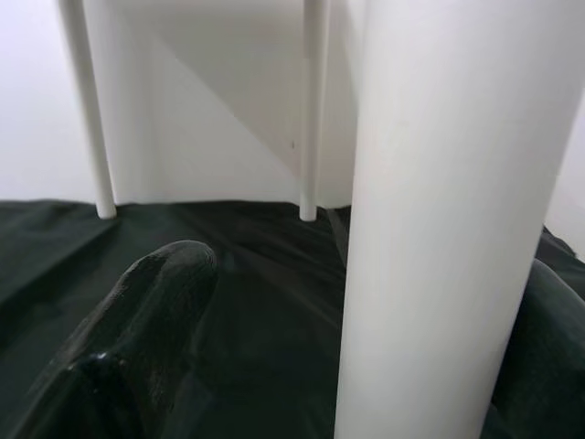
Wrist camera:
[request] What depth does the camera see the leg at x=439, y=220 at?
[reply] 6.0 cm
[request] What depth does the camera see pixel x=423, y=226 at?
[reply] 6.1 cm
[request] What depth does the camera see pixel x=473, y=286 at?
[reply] 6.1 cm
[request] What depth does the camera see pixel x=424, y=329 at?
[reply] 6.5 cm
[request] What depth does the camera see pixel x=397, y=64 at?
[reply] 6.1 cm
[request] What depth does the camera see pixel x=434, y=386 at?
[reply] 6.7 cm
